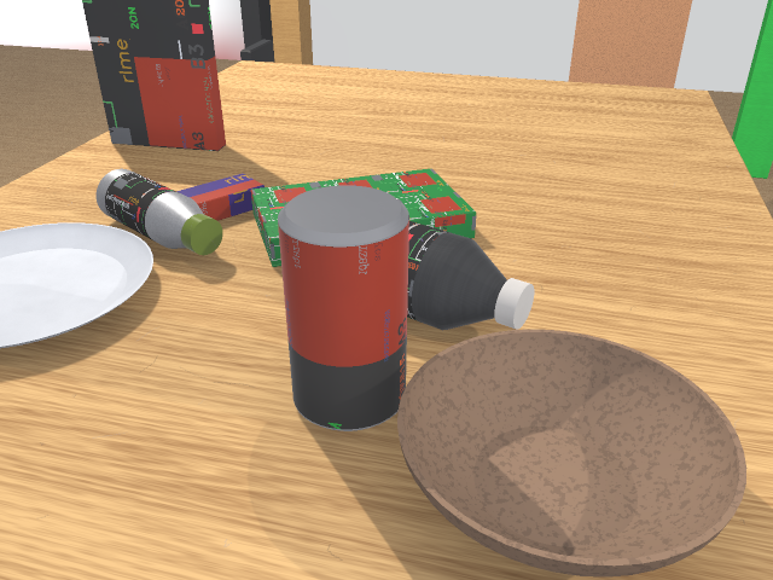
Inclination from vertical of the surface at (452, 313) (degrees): 12
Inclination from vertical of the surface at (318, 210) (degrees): 90
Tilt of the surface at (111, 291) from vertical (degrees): 90
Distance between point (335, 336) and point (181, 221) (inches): 10
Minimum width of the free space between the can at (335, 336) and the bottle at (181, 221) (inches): 7
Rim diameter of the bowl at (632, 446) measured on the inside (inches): 6
